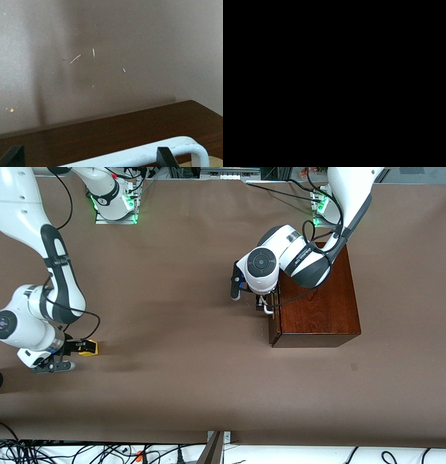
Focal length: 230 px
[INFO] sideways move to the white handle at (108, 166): 0.5 inches to the right
